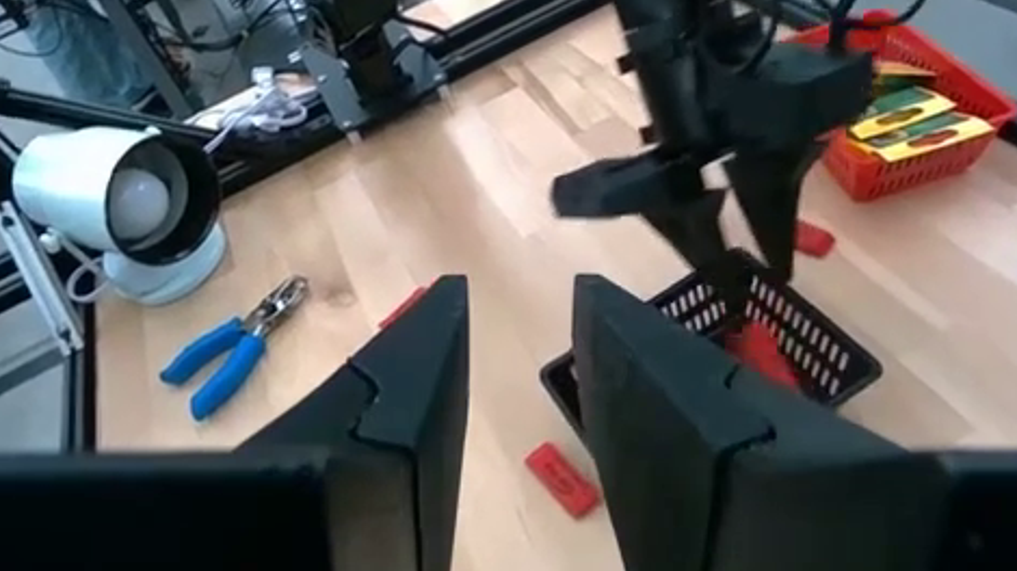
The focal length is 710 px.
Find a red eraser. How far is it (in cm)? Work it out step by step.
Location: (568, 485)
Edges: (533, 450), (591, 509)
Size in pixels = sqrt((591 - 533)^2 + (509 - 450)^2) = 83 px
Real size ≈ 4.9 cm
Depth = focal length * real size / size in pixels = 710 * 4.9 / 83 = 41.9 cm
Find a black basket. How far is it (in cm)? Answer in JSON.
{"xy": [838, 366], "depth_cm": 39.9}
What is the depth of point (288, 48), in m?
2.303
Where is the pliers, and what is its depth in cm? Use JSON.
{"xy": [241, 334], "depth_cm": 57.9}
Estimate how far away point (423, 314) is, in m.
0.089
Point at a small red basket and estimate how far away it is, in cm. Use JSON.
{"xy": [870, 178], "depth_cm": 48.7}
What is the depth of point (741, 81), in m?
0.324
